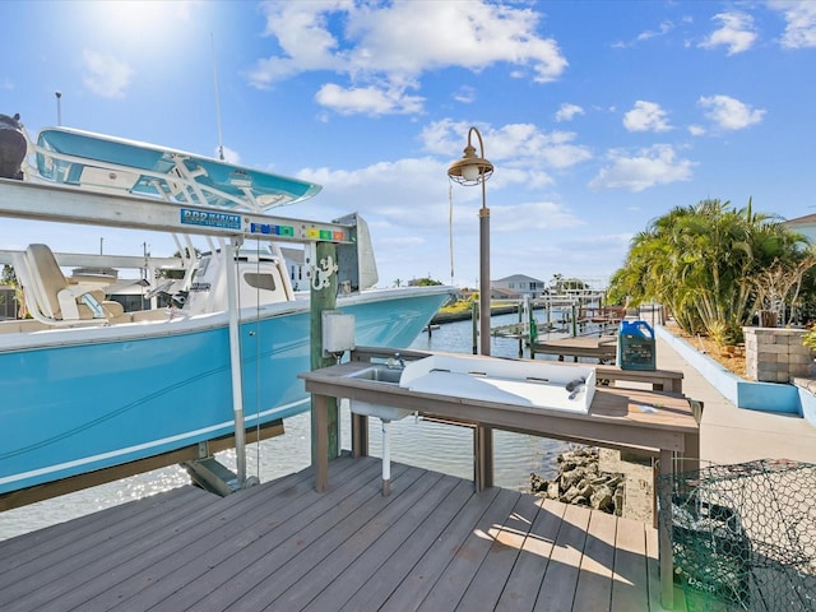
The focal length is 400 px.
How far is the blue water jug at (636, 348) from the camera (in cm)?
255.9
